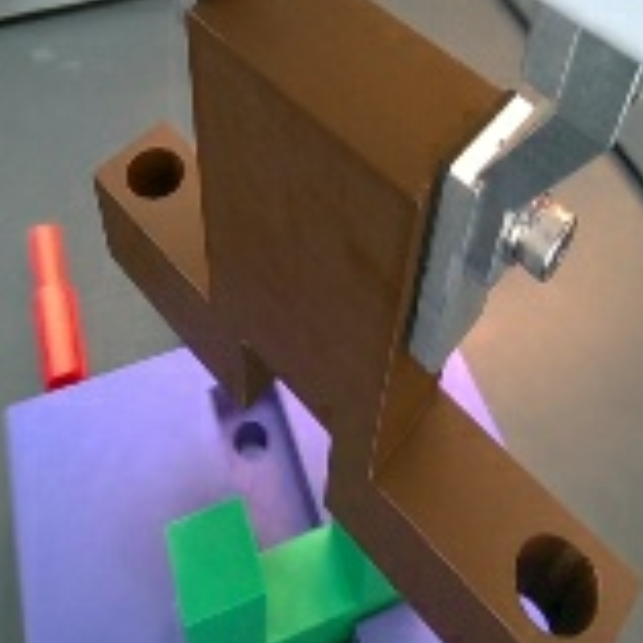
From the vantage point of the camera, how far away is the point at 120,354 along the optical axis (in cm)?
39.3

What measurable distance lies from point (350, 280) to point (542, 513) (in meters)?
0.077

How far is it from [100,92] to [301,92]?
435 mm

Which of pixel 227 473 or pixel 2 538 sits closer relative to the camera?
pixel 227 473

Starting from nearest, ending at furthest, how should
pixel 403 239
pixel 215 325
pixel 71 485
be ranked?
1. pixel 403 239
2. pixel 215 325
3. pixel 71 485

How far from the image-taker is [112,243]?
0.242 m

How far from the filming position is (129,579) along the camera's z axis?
27.1 centimetres

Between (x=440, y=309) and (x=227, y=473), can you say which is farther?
(x=227, y=473)

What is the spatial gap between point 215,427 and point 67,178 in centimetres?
23.6

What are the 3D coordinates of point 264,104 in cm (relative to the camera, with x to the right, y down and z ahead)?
(-1.2, -3.5, 13.7)

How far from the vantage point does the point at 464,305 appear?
138mm

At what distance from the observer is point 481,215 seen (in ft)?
0.384

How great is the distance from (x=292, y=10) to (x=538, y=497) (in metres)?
0.115

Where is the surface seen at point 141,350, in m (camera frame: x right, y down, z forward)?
(-0.113, 0.014, 0.395)

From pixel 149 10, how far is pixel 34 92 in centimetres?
12.4

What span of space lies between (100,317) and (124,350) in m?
0.027

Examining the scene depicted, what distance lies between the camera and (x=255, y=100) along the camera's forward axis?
0.455ft

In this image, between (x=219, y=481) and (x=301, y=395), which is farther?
(x=219, y=481)

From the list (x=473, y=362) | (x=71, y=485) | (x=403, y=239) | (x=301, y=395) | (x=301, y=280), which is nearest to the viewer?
(x=403, y=239)

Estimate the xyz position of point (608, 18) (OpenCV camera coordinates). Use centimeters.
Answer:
(3.0, -2.4, 6.9)

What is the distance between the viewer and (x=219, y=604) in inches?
8.49

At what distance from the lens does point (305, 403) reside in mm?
183

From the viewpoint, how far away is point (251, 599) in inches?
8.59
